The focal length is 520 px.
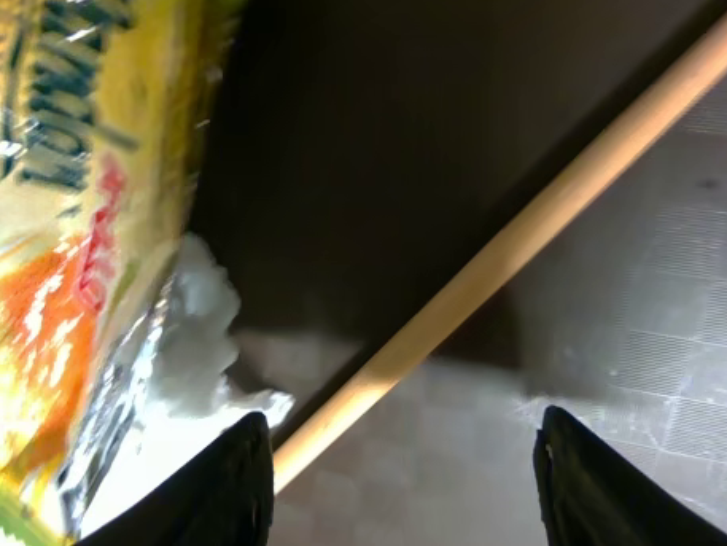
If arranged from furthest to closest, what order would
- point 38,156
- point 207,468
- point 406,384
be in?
point 406,384, point 38,156, point 207,468

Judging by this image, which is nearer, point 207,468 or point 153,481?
point 207,468

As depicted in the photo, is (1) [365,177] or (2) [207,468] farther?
(1) [365,177]

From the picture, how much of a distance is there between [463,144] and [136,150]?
6.1 cm

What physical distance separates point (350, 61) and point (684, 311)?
79mm

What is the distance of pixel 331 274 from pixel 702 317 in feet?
0.241

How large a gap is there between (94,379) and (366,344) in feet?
0.186

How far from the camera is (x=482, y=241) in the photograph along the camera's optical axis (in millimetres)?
100

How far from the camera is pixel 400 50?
0.310 ft

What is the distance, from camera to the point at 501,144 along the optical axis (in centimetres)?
9.4

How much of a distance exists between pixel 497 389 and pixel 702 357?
0.040 metres

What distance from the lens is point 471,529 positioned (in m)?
0.122

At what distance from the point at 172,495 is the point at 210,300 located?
0.061m

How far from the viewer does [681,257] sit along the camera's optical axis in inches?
3.56

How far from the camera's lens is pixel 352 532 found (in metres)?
0.133

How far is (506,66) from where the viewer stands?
9.0cm

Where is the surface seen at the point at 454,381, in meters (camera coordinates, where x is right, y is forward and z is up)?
(0.020, 0.112, -0.024)

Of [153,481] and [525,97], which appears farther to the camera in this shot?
[153,481]

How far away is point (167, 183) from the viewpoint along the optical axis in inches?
4.10

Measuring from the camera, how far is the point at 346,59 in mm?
98

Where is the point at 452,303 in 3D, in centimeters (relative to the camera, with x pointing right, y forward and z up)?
(1.9, 10.6, -0.6)

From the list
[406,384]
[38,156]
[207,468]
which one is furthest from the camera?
[406,384]

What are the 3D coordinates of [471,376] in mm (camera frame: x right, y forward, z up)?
(23, 110, -22)
